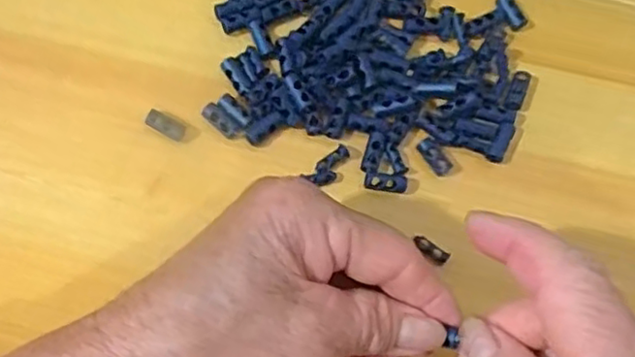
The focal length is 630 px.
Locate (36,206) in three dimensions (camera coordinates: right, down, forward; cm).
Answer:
(-12.3, 1.2, 25.9)

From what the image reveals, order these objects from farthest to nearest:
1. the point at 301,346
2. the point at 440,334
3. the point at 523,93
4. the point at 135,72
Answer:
1. the point at 523,93
2. the point at 135,72
3. the point at 440,334
4. the point at 301,346

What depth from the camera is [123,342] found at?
18.7 cm

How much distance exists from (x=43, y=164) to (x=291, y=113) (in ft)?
0.37

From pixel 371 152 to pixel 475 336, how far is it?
10.1cm

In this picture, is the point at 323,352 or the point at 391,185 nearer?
the point at 323,352

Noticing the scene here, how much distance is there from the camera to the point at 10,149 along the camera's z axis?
26.6cm

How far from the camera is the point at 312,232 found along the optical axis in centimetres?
20.5

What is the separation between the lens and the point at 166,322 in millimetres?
189

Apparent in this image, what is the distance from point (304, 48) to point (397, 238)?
11.2 cm

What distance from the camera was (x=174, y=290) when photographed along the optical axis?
19.5 centimetres

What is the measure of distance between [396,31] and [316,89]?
0.05 m

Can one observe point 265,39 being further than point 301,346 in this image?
Yes

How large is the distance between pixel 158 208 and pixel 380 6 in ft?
0.47

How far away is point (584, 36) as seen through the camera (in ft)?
1.12

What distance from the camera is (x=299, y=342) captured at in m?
0.20

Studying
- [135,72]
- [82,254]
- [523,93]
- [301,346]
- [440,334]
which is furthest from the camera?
[523,93]

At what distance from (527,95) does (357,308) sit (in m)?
0.16

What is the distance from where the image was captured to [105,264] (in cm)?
25.8

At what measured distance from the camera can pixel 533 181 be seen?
308 mm

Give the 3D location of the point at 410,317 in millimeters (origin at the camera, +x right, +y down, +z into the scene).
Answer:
(32, 50, 229)

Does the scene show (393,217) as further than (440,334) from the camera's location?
Yes

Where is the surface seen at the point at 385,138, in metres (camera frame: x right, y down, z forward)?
(0.029, -0.017, 0.296)
